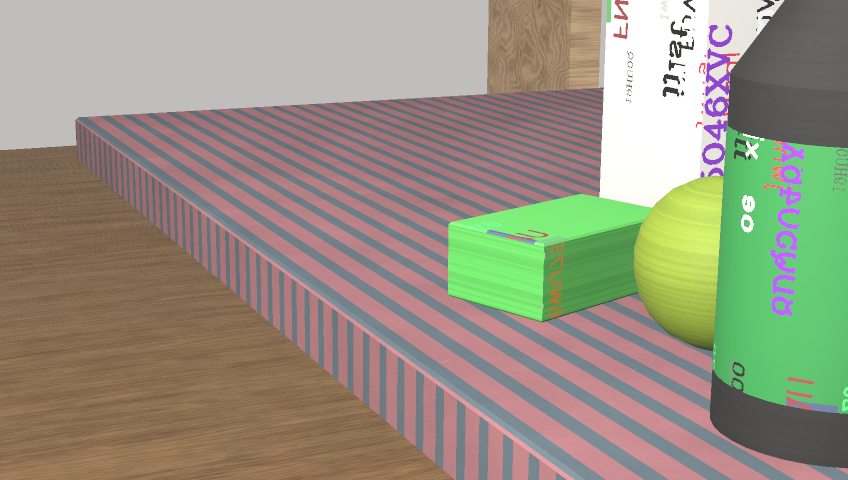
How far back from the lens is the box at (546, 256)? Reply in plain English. Relative to the camera, the box at (546, 256) sits at a depth of 48.0 cm.
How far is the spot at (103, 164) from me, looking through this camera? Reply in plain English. The distance from the camera to the spot at (103, 164) comes out to 85.2 cm.
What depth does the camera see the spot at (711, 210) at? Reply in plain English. The spot at (711, 210) has a depth from the camera of 43.3 cm.
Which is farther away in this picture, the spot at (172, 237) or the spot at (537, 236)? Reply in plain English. Comparing the spot at (172, 237) with the spot at (537, 236), the object at greater depth is the spot at (172, 237).
